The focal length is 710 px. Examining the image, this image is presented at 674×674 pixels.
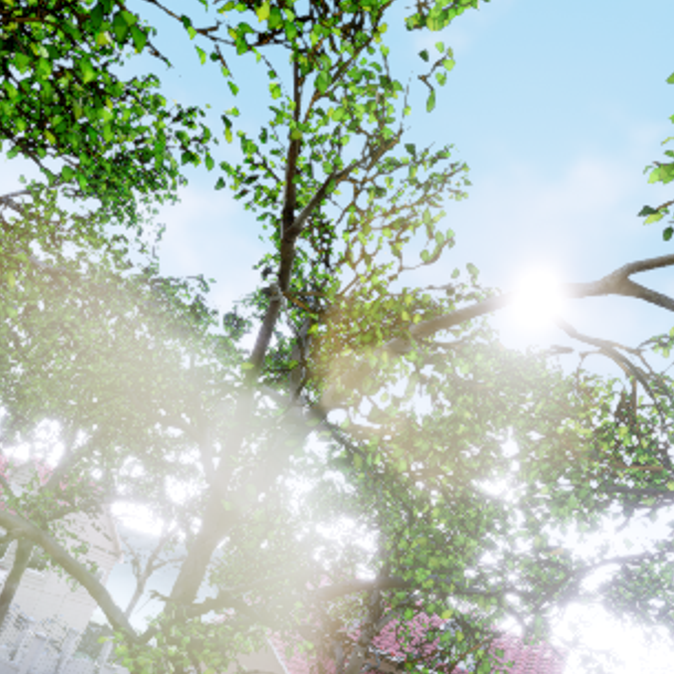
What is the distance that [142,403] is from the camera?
1197cm

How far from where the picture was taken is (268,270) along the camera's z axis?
1948 cm

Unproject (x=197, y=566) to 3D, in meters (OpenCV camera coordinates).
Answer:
(-2.21, 3.68, 10.79)

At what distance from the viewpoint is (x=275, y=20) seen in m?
5.23

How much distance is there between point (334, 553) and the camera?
43.8ft

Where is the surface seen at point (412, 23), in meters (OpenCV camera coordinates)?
(0.52, -2.16, 5.29)

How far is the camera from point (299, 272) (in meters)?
18.9

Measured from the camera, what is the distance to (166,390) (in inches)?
497

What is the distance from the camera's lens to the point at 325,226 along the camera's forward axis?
1126cm

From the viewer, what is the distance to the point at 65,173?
238 inches

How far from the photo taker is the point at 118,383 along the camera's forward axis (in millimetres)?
11848

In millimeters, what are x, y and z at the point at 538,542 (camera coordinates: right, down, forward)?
(2074, 2160, 7139)
